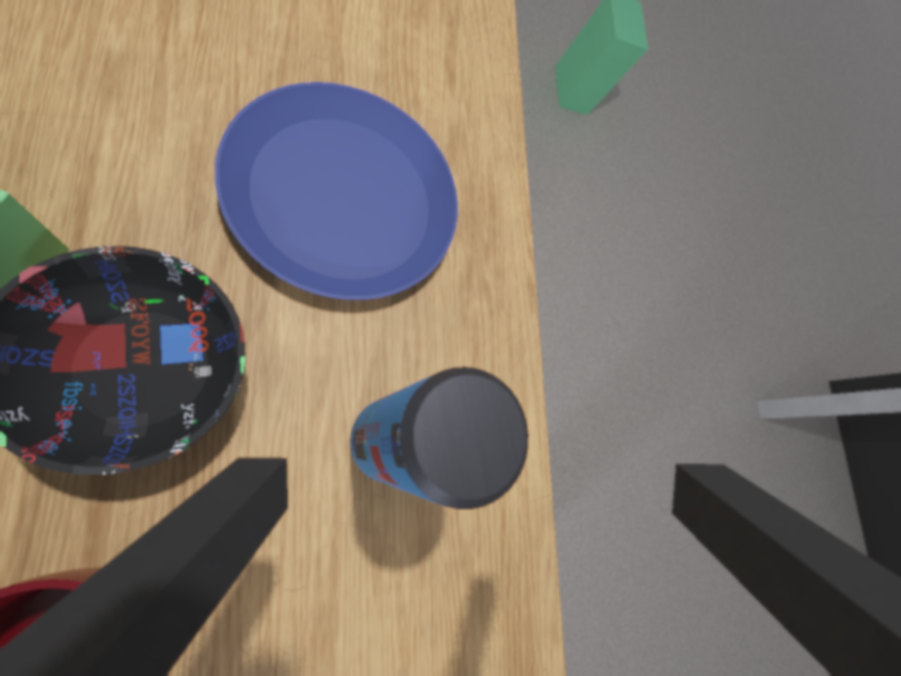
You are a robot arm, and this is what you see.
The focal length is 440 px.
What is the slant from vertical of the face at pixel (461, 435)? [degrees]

about 90°

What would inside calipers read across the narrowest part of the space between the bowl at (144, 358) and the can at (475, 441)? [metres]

about 0.065 metres

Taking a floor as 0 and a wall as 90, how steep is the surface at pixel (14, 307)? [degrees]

about 82°

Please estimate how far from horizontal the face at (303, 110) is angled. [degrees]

about 38°

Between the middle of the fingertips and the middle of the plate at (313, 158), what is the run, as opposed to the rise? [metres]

about 0.182 metres

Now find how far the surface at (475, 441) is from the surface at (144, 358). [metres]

about 0.198 metres

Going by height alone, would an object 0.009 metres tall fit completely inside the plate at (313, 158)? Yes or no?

yes

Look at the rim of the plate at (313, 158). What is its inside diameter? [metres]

about 0.155 metres

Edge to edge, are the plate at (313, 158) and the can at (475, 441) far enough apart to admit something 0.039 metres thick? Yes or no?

yes

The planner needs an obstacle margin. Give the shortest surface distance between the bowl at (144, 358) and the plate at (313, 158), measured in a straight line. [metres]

about 0.034 metres

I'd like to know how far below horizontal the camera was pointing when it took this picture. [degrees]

about 65°

